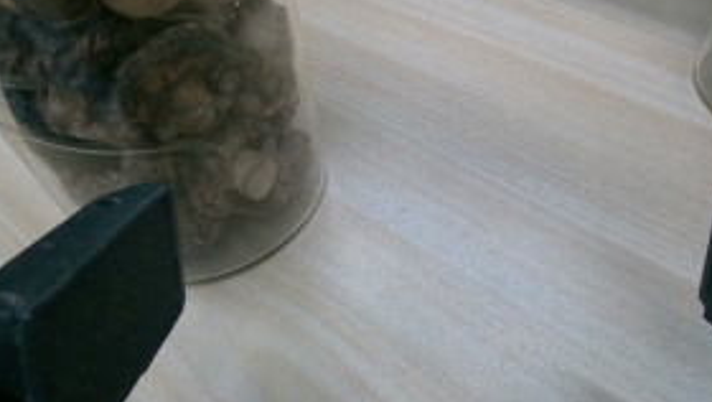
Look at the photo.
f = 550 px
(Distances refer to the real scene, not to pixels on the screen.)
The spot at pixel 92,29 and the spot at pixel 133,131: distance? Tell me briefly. ~20 mm
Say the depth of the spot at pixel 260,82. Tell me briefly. 109 mm.
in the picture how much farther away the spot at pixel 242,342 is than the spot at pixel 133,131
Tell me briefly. About 25 mm further away.
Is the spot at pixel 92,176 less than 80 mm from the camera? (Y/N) N.
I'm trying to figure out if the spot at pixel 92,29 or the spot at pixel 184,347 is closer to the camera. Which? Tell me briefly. It looks like the spot at pixel 92,29 is nearer.
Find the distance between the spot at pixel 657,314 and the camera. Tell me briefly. Roughly 120 mm.
